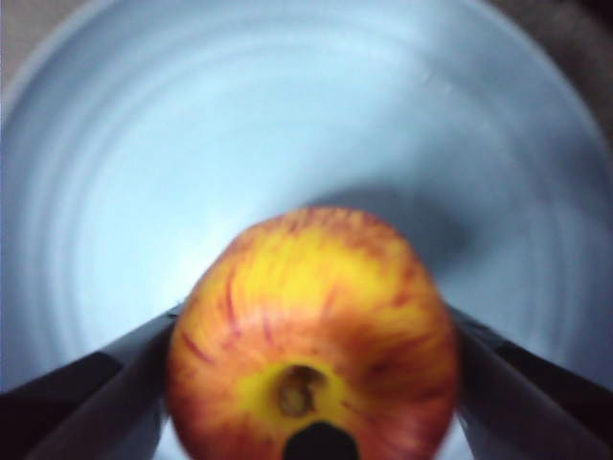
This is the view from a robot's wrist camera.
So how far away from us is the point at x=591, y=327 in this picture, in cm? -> 13.3 cm
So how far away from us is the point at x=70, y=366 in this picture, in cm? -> 8.9 cm
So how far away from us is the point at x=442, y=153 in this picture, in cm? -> 13.5 cm
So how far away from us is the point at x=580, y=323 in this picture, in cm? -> 13.3 cm
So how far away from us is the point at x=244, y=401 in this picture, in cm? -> 8.4 cm
